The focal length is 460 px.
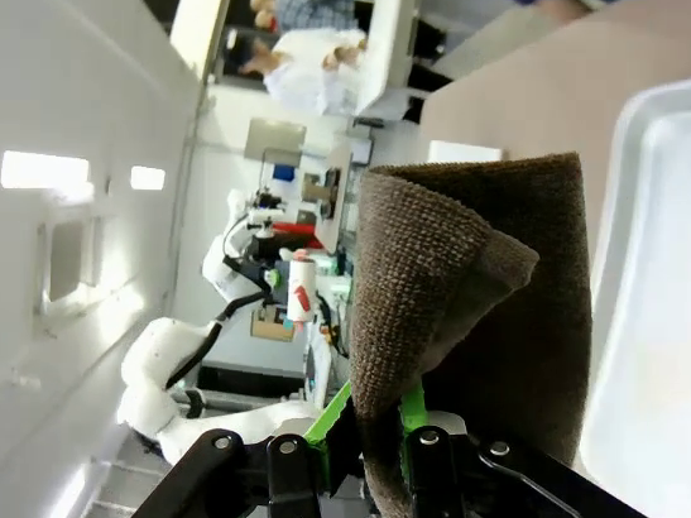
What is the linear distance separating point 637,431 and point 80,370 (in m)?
3.621

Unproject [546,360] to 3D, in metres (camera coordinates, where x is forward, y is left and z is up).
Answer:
(0.137, -0.065, -0.033)

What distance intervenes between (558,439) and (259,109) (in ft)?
19.561

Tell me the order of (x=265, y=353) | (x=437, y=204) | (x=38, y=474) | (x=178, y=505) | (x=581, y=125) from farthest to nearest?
(x=265, y=353) → (x=38, y=474) → (x=581, y=125) → (x=437, y=204) → (x=178, y=505)

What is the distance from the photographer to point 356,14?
3.690 meters

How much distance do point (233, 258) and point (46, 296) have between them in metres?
2.213

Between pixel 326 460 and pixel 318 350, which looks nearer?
pixel 326 460

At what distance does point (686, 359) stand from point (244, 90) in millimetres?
5973

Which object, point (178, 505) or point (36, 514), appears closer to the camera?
point (178, 505)

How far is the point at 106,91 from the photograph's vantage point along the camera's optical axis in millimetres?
2940

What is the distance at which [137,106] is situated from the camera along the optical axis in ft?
11.813

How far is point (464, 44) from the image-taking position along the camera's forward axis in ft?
10.836

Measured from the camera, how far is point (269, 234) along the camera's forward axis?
102.2 cm

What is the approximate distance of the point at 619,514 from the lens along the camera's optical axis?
0.068 metres

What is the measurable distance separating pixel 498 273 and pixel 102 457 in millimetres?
4228

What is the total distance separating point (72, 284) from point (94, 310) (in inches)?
18.57

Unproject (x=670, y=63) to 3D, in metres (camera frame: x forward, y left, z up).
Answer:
(0.308, -0.286, 0.173)

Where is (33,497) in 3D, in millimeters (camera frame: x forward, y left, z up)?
(2160, 2004, -1520)

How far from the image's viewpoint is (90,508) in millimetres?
2889

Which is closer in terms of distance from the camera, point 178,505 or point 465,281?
point 178,505

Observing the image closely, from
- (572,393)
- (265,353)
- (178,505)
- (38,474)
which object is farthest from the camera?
(265,353)

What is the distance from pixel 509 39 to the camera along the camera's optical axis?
249.4cm

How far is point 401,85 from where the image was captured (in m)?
1.740
